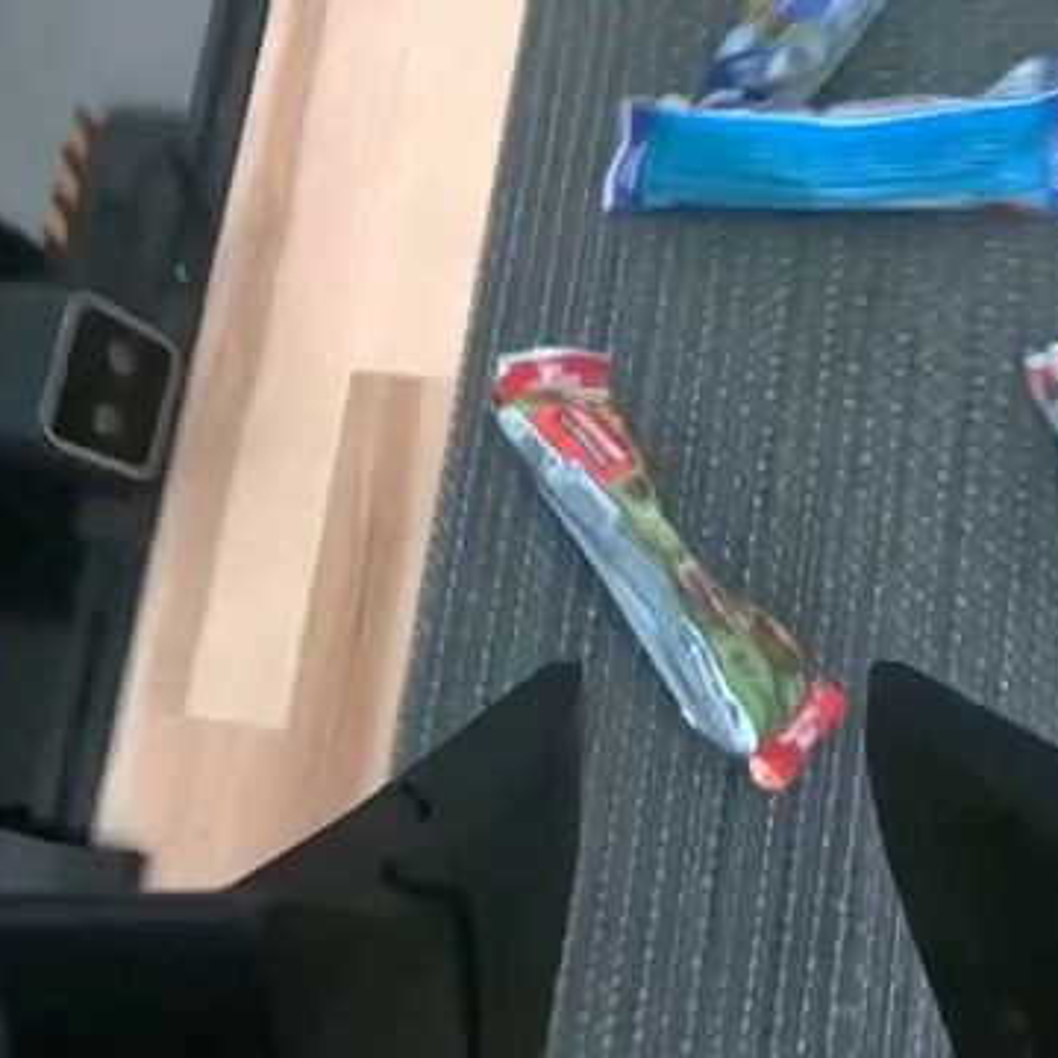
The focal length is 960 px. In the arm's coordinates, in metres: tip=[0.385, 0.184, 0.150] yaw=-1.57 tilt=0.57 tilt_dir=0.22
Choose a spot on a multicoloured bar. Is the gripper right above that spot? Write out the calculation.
Multicoloured bar: pixel (662, 601)
Where the gripper would land: (749, 712)
Gap right in the picture: about -0.022 m
Gap up in the picture: about 0.029 m
Picture right, in the arm's axes = (cos(yaw), sin(yaw)) = (cos(-1.57), sin(-1.57)) = (0.001, -1.000)
Picture up, in the arm's axes = (-sin(yaw), cos(yaw)) = (1.000, 0.001)
Move = gap right * picture right + gap up * picture up = -0.022 * (0.001, -1.000) + 0.029 * (1.000, 0.001) = (0.029, 0.022) m
New position = tip + move = (0.385, 0.184) + (0.029, 0.022) = (0.414, 0.206) m
Distance to move = sqrt(0.029^2 + 0.022^2) = 0.036 m
Lined up (within 0.02 m)? 0.036 >= 0.02, so no
